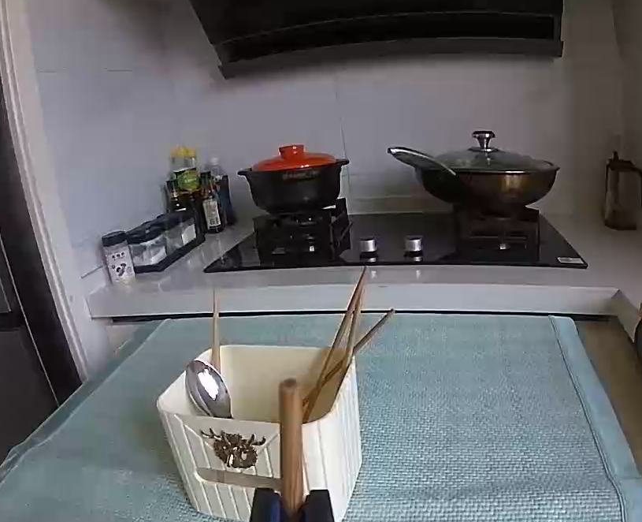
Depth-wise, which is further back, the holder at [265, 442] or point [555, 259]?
point [555, 259]

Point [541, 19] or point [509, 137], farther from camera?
point [509, 137]

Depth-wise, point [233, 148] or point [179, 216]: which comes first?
point [179, 216]

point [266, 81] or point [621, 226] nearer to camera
point [621, 226]

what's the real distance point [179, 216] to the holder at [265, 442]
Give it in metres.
0.926 m

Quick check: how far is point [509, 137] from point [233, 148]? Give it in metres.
0.780 m

